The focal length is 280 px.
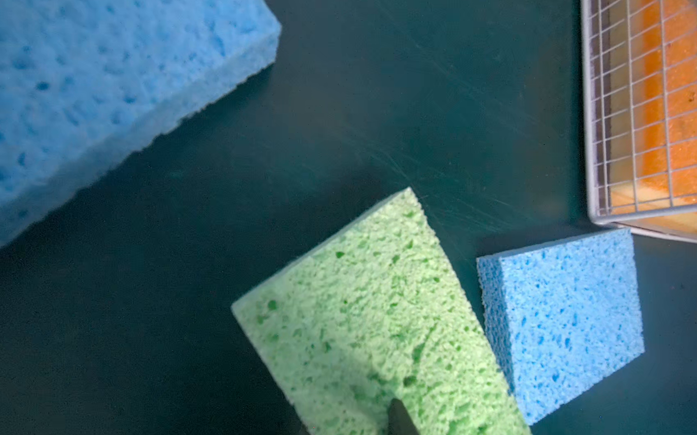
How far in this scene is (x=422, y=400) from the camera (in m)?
0.08

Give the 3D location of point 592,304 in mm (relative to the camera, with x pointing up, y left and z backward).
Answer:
(-43, -130, -142)

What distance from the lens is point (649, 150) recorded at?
14.7 cm

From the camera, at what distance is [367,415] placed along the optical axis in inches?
2.97

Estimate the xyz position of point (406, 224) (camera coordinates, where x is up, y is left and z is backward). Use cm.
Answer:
(-0.3, -1.9, -8.9)

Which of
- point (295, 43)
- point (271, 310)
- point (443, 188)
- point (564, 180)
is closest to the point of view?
point (271, 310)

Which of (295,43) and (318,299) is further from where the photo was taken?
(295,43)

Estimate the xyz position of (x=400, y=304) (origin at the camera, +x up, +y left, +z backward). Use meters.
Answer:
(-0.026, -0.016, -0.085)

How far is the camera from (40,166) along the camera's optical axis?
2.52 inches

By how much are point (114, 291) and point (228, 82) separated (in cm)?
6.7

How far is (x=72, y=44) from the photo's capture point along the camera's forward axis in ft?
0.23

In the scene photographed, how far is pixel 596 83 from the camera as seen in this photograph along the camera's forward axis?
0.18 m

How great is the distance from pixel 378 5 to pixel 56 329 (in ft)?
0.51

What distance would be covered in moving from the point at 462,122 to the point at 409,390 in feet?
0.38

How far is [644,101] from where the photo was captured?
0.15 metres

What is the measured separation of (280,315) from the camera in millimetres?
72

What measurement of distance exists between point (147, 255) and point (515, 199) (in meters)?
0.17

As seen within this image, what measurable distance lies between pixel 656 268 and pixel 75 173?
12.93 inches

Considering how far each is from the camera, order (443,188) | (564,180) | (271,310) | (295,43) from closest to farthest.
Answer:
(271,310) < (295,43) < (443,188) < (564,180)

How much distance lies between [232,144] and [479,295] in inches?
4.87

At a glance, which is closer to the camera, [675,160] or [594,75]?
[675,160]

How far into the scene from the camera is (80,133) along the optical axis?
2.66 inches

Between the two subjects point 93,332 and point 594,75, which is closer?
point 93,332
